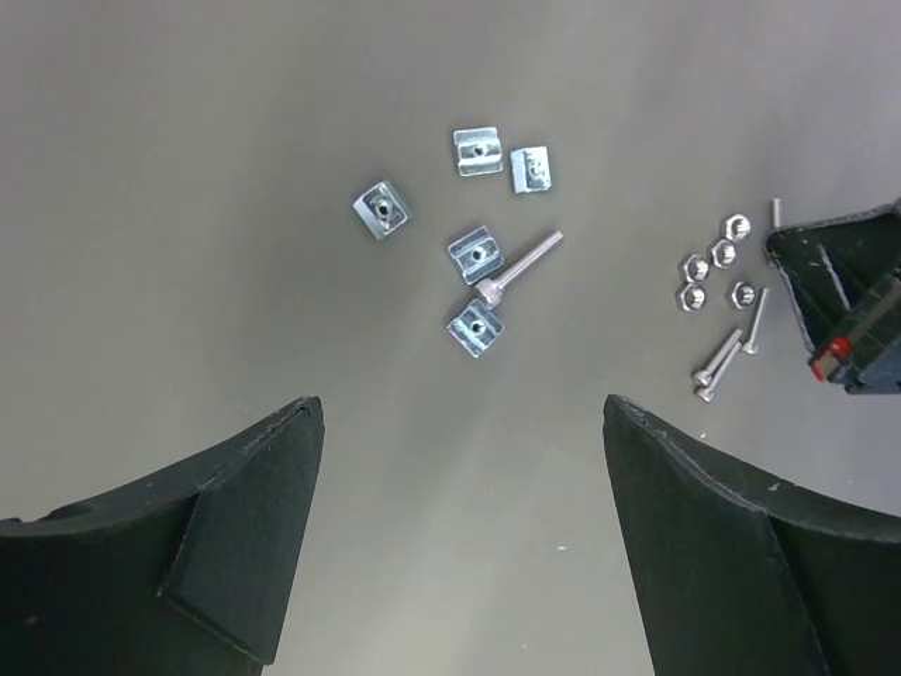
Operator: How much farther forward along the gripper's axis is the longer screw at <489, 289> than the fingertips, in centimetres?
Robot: Roughly 9.3 cm.
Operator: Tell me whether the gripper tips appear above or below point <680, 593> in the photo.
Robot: Above.
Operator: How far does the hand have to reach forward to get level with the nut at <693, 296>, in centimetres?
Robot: Roughly 11.2 cm.
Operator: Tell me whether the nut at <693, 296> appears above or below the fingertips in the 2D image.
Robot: Above.
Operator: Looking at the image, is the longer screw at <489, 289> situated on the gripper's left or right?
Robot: Right.
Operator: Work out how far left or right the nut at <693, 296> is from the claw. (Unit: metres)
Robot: Right: 0.116 m.
